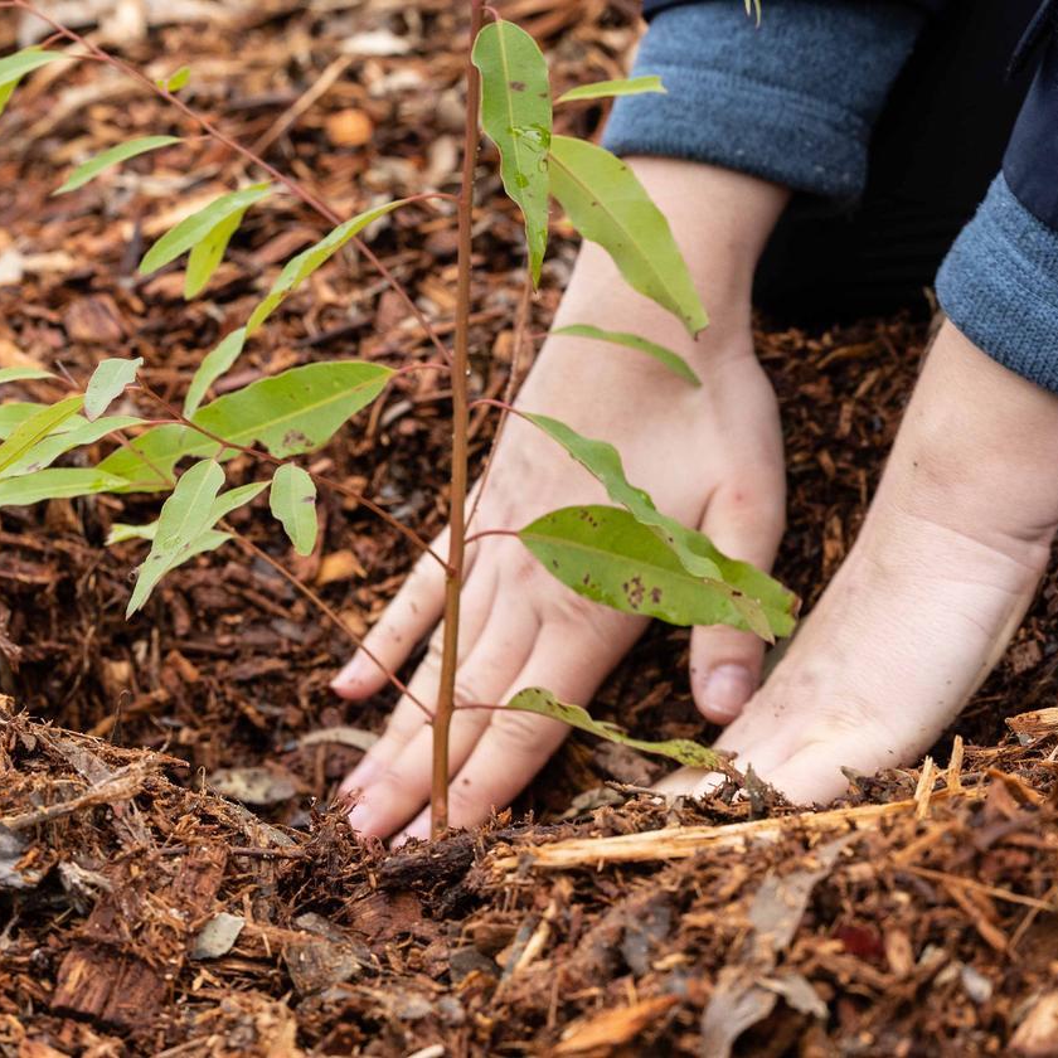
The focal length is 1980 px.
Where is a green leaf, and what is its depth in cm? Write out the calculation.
Location: (258, 418)
Edges: (102, 469), (389, 373)
Apparent size = √((389 - 102)² + (469 - 373)²) = 303 px
True size ≈ 7.2 cm
Depth = focal length · true size / apparent size = 1980 · 7.2 / 303 = 47.0 cm
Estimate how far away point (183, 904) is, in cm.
45.3
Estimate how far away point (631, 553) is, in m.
0.495
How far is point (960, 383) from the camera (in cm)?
56.0
